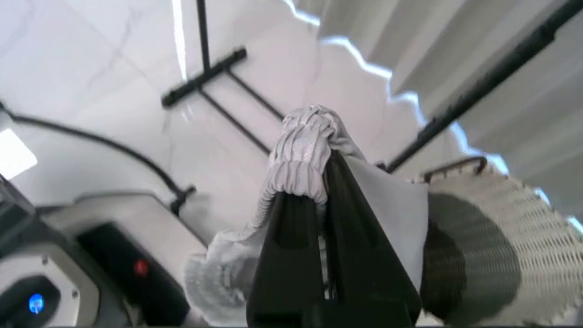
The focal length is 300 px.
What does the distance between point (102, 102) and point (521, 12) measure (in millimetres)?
1336

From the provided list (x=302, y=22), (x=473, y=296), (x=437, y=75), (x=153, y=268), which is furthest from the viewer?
(x=302, y=22)

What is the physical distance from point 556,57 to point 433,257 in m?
0.69

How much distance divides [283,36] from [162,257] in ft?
3.47

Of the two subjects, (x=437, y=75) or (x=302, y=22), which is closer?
(x=437, y=75)

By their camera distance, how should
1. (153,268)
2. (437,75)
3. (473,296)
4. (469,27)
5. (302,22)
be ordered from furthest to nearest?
(302,22) > (437,75) > (469,27) > (473,296) > (153,268)

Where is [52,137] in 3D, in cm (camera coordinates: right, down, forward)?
(-76.3, -8.5, 93.8)

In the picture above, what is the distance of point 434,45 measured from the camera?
1.05m

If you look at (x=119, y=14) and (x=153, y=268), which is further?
(x=119, y=14)

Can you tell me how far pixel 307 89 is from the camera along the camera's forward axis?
123.0 centimetres

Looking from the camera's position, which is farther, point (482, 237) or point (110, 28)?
point (110, 28)

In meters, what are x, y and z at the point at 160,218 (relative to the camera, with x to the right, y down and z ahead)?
(-0.295, 0.123, 0.671)

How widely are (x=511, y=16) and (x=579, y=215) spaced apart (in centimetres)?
78.4

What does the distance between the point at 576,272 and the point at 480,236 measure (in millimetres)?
202

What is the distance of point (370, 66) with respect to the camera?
1326 mm

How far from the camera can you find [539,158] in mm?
1086

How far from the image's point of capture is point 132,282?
595 mm

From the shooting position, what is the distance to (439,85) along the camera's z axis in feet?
3.78

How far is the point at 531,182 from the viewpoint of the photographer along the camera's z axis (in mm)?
1147

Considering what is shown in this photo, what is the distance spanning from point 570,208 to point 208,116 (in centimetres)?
136.9

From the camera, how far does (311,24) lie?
4.535 ft

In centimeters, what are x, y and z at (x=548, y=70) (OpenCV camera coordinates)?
(77.6, -28.4, 90.7)

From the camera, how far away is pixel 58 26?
111.2 centimetres
